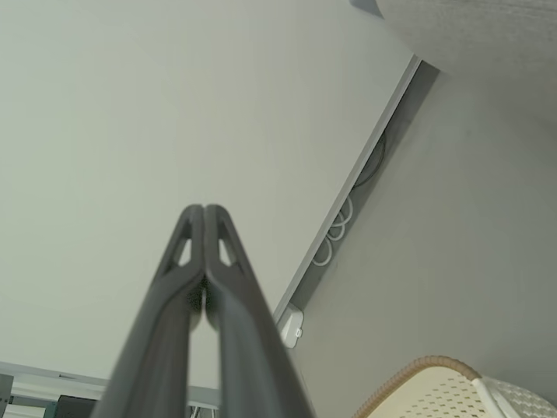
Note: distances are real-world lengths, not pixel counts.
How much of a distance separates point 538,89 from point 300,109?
460 millimetres

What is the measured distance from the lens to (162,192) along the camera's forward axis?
2.279 ft

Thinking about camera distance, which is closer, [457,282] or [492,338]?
[492,338]

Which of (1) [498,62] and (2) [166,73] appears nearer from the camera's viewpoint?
(1) [498,62]

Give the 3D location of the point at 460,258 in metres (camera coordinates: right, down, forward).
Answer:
(0.270, 0.073, 0.630)

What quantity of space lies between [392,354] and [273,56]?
542mm

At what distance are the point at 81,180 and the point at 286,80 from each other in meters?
0.41

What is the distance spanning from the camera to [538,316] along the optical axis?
0.51 m

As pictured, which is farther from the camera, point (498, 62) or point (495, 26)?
point (498, 62)

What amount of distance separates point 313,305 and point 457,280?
376mm

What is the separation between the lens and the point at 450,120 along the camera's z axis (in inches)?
28.22

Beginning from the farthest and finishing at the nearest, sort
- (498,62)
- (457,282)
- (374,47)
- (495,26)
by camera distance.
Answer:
(374,47), (457,282), (498,62), (495,26)

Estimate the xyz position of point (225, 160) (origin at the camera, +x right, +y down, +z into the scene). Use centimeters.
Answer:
(-9.8, -9.0, 70.2)

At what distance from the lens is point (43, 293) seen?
0.72 metres

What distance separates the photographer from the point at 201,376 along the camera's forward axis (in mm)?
938

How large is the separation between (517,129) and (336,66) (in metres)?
0.29

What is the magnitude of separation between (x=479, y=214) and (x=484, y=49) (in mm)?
390

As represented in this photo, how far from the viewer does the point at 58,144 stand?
59.8cm

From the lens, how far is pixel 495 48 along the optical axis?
26.9 centimetres

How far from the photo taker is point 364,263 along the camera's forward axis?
2.674ft

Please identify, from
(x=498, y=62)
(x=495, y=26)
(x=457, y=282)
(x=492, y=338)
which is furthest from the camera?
(x=457, y=282)

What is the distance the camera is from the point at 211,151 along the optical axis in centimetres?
68.6

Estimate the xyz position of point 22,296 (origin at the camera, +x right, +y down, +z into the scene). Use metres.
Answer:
(-0.527, 0.184, 0.712)
